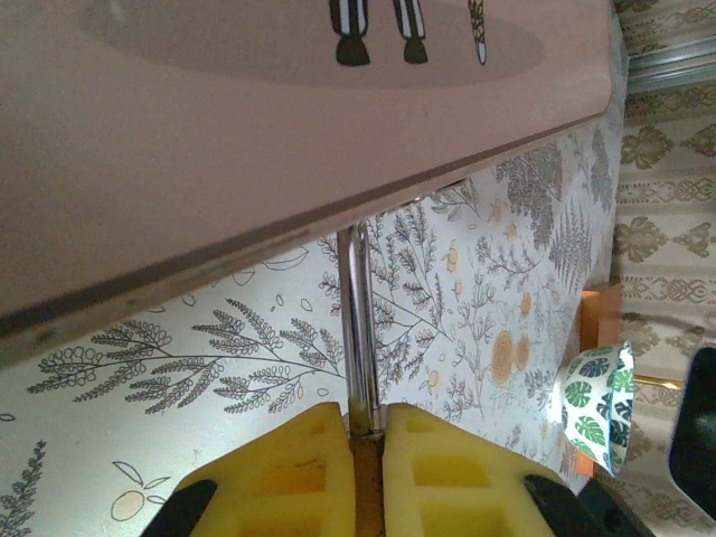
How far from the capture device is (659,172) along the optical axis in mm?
631

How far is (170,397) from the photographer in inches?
4.96

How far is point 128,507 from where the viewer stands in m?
0.12

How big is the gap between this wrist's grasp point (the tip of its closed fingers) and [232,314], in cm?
6.7

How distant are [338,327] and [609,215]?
52.2cm

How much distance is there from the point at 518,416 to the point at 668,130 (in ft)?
1.78

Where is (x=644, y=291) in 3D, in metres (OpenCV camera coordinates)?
(0.403, 0.032, 0.614)

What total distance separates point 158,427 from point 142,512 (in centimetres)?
2.4

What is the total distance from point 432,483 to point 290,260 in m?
0.10

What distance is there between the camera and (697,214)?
0.59m

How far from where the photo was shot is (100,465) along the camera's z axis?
0.11 meters

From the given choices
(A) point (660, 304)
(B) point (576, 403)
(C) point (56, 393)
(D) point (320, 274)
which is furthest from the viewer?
(A) point (660, 304)

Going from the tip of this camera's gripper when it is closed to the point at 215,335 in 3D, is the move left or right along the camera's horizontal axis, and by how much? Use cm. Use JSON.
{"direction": "left", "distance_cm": 4.8}

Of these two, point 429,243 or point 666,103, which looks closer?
point 429,243

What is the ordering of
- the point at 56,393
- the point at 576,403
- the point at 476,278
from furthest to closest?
the point at 576,403 → the point at 476,278 → the point at 56,393

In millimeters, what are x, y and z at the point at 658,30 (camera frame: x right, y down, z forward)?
(408, -328, 593)

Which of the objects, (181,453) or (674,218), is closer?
(181,453)

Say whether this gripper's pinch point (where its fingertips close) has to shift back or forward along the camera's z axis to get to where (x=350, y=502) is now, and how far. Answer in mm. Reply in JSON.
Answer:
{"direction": "back", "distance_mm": 34}

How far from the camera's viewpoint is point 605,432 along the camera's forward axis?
0.35 metres

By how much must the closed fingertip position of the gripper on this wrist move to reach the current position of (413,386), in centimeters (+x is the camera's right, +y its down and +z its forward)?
(2.5, 2.6, 13.2)

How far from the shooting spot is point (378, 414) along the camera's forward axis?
85 millimetres

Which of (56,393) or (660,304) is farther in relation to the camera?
(660,304)

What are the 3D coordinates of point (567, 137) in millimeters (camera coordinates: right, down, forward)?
(197, -126, 413)

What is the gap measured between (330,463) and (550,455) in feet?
1.41

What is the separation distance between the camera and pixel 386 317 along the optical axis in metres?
0.20

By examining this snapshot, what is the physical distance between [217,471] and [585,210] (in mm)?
500

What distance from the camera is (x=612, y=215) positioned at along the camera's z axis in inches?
23.12
